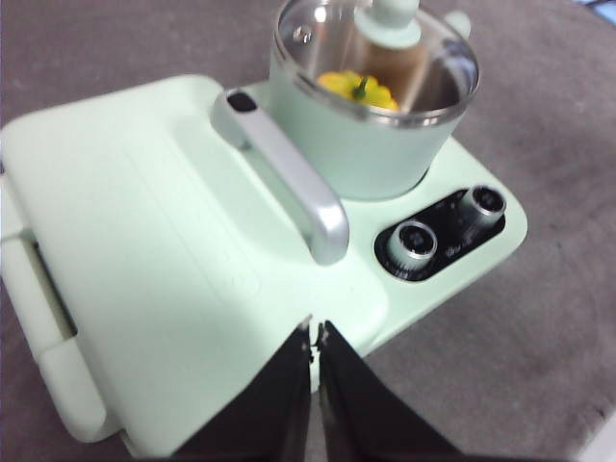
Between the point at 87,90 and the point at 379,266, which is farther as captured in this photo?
the point at 87,90

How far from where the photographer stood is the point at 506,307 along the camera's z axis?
39.3 cm

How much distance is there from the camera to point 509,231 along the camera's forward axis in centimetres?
36.7

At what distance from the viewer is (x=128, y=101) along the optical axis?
0.324 metres

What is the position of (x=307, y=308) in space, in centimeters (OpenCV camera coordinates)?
(-0.4, 4.5, 25.3)

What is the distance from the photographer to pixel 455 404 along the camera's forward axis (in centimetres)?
33.4

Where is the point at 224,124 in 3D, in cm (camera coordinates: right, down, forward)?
(-6.2, -7.3, 30.1)

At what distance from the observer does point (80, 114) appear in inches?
12.20

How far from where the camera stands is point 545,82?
0.621 m

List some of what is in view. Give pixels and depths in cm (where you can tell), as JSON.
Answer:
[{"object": "lid", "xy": [318, 39]}, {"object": "pumpkin", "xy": [358, 89], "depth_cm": 35.1}, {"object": "steamer", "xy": [356, 144], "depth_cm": 30.2}]

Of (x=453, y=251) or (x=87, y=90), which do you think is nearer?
(x=453, y=251)

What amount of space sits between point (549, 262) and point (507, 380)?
0.466ft

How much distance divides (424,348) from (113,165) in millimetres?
270

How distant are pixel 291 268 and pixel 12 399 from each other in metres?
0.202

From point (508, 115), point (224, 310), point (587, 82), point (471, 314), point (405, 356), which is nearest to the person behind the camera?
point (224, 310)

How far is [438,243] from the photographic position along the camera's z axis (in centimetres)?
34.0

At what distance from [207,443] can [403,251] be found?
25.6 cm

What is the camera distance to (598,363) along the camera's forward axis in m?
0.378
